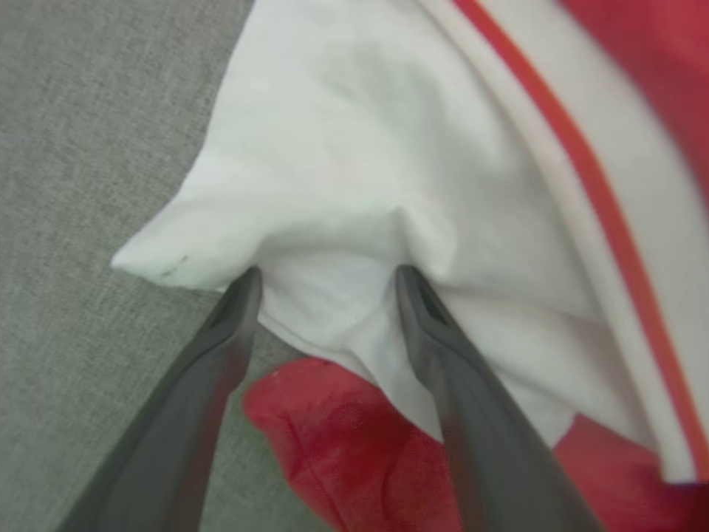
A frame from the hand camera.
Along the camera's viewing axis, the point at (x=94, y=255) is 8 centimeters out.
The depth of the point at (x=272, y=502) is 9 centimeters.
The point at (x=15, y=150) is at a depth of 8 centimeters.
